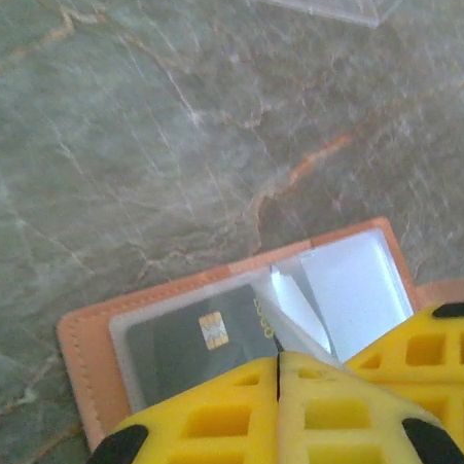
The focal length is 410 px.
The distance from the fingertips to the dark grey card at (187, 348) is 2.1 in.
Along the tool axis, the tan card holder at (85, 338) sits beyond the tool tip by 0.8 in.
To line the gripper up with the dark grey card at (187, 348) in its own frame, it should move 1.3 in to the left and 1.0 in down.
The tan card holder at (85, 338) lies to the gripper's left.
